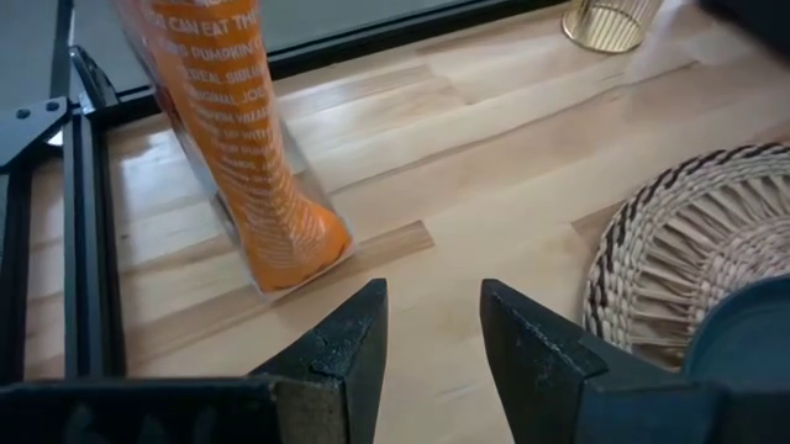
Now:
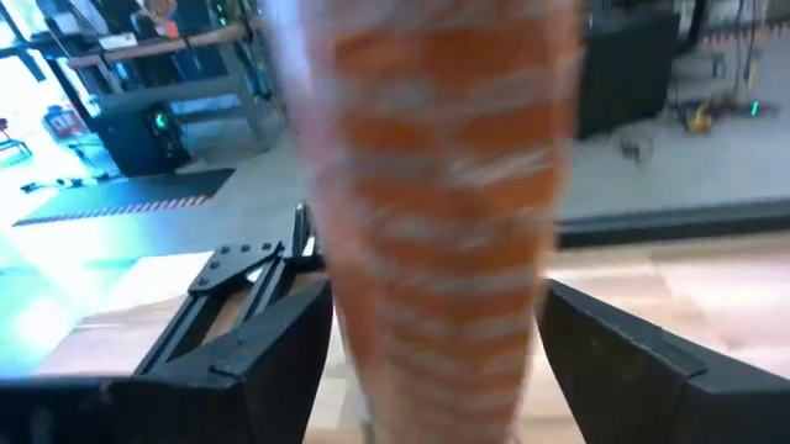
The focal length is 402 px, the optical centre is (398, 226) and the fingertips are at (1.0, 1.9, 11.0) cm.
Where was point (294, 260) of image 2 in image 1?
[98, 116]
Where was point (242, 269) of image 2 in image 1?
[35, 137]
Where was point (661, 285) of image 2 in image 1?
[426, 71]
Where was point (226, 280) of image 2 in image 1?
[21, 152]
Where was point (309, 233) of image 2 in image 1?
[98, 83]
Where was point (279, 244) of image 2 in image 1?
[69, 102]
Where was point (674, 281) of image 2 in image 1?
[436, 66]
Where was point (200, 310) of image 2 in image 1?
[8, 189]
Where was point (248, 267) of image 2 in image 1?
[41, 133]
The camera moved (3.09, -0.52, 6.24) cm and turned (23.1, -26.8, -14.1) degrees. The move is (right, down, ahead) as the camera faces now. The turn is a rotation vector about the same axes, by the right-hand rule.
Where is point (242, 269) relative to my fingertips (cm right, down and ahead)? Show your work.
Match in image 1: (35, 137)
Lens distortion: small
Without the rotation = (35, 137) rotated by (-23.1, 26.8, 14.1) degrees = (299, 259)
Disparity in x = 299 - 242 = 57 px
Pixels from centre = 299 - 398 = -99 px
Depth = (focal length × move right - pixels from centre × move ahead) / disparity = (402 × 3.09 - (-99) × 6.24) / 57 = (1242.18 - (-617.76)) / 57 = 1859.94 / 57 = 32.6 cm
Right of the camera = (x - centre x) × depth / focal length = (242 - 398) × 32.6 / 402 = -12.7 cm
Down from the camera = (y - centre y) × depth / focal length = (269 - 226) × 32.6 / 402 = 3.5 cm
From the fingertips = (right, down, depth) - fingertips = (-12.7, 3.5, 32.6) - (1.0, 1.9, 11.0) = (-13.7, 1.6, 21.6) cm
Between the fingers? no
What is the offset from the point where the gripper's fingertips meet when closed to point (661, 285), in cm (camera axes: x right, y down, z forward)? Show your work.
Match in image 1: (426, 71)
Lens distortion: small, but there's too little parallax to triangulate reliably
Estimated depth ≈ 26.8 cm
Right of the camera ≈ 17.7 cm
Down from the camera ≈ 4.0 cm
From the fingertips = (right, down, depth) - fingertips = (17.7, 4.0, 26.8) - (1.0, 1.9, 11.0) = (16.7, 2.1, 15.8) cm
Between the fingers? no
